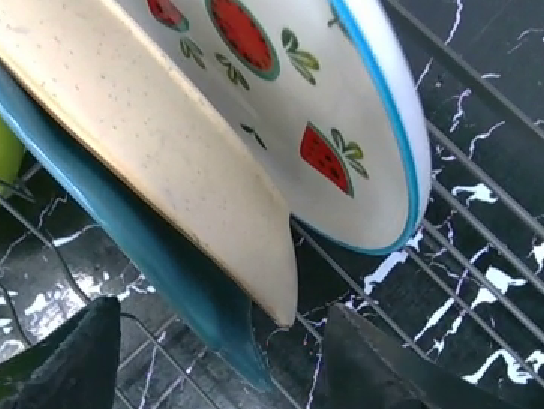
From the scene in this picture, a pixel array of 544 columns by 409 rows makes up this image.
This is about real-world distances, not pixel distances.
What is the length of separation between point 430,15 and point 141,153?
25.4 centimetres

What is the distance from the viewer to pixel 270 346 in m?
0.303

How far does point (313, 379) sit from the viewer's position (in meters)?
0.299

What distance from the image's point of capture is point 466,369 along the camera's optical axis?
0.298 metres

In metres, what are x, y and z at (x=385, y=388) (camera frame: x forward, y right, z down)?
(0.092, 0.018, 0.029)

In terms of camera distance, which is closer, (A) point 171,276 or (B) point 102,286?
(A) point 171,276

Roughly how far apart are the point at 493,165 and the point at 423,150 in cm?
18.1

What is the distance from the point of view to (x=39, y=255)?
31.6 centimetres

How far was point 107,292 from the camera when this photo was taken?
1.021ft

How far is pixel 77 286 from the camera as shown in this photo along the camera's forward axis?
0.308 metres

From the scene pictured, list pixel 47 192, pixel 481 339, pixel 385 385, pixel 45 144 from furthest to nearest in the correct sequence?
pixel 47 192, pixel 481 339, pixel 45 144, pixel 385 385

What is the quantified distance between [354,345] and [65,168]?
0.226ft

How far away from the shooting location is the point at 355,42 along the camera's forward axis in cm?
13.3

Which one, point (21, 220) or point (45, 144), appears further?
point (21, 220)

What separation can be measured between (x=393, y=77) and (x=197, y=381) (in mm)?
215

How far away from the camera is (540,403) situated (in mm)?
294

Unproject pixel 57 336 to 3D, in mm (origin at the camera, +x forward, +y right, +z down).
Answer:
(115, -44, 27)

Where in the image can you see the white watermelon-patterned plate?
(248, 24)

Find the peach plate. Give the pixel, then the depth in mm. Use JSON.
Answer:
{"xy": [84, 84], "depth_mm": 124}
